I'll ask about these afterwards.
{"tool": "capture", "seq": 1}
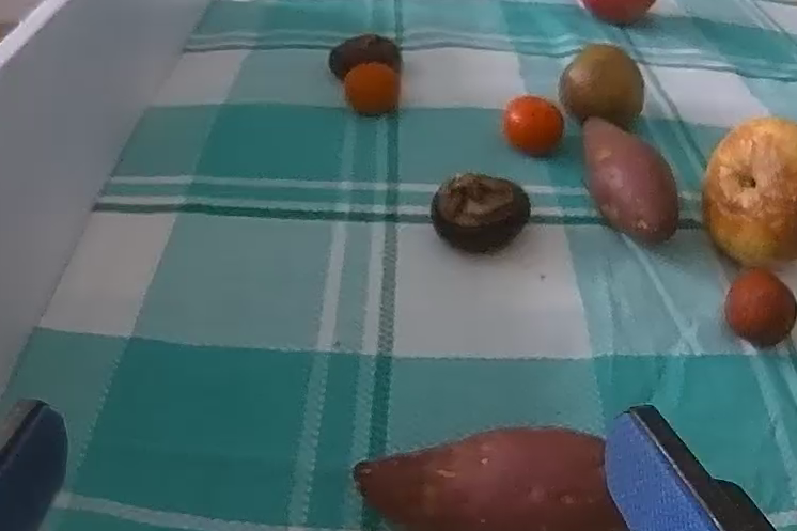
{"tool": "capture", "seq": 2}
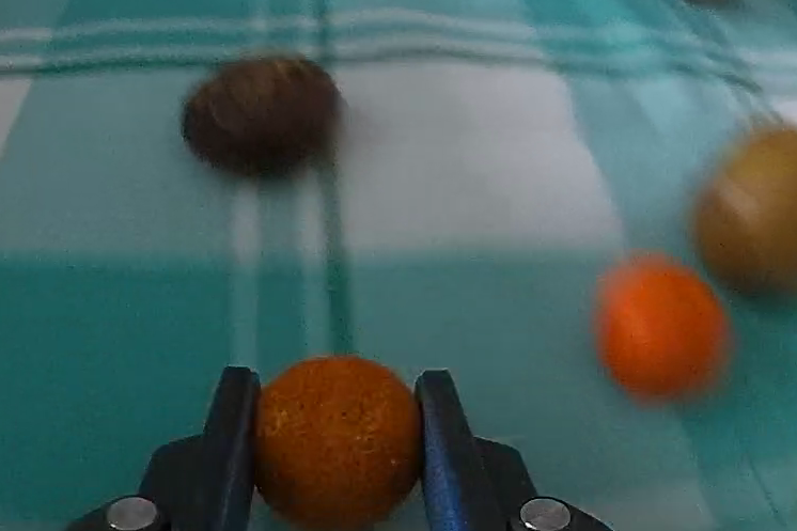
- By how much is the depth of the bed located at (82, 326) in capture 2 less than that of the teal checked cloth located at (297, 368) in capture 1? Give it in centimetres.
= 8.8
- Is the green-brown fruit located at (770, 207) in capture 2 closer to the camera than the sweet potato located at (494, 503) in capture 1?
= yes
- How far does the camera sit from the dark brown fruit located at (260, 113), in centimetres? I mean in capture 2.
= 16.8
